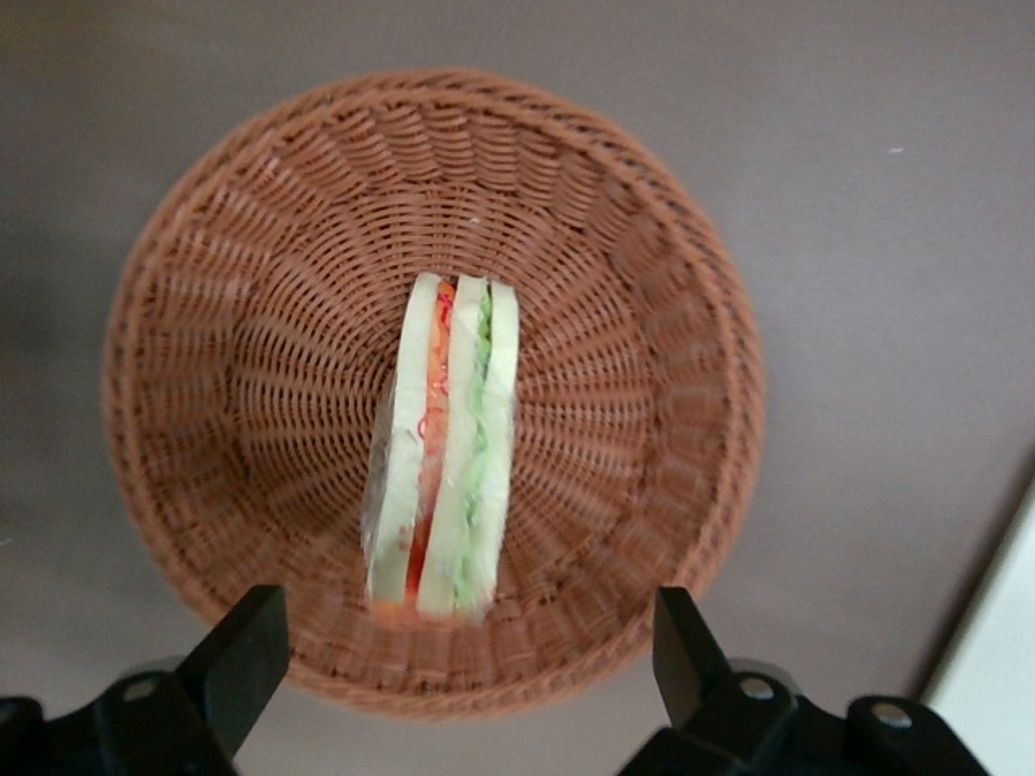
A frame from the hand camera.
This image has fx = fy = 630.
Wider than 220mm? I mean the round brown wicker basket. Return JSON. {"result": true}
Tell me the distance between the sandwich @ (x=443, y=469) and the round brown wicker basket @ (x=194, y=371). [millimetres] Return JSON. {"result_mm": 151}
Which is nearer in depth, the round brown wicker basket or the sandwich? Return JSON. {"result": "sandwich"}
